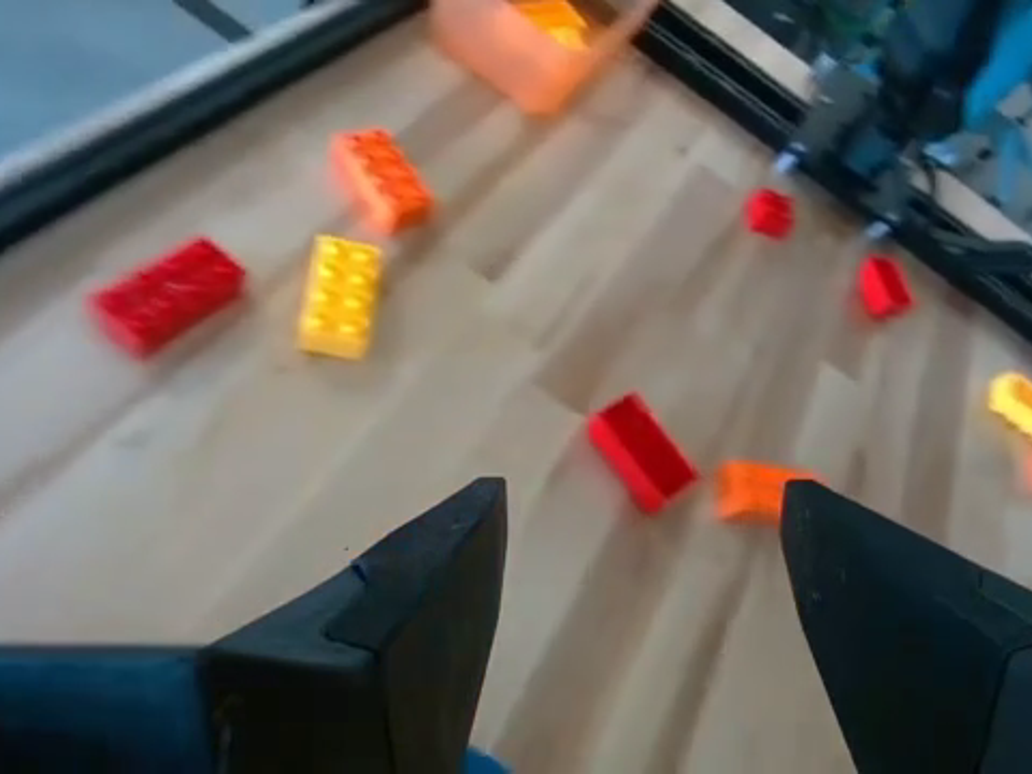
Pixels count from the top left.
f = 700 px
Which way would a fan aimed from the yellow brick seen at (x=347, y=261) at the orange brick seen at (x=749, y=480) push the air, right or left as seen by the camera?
right
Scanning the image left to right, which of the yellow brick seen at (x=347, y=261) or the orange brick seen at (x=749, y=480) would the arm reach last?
the orange brick
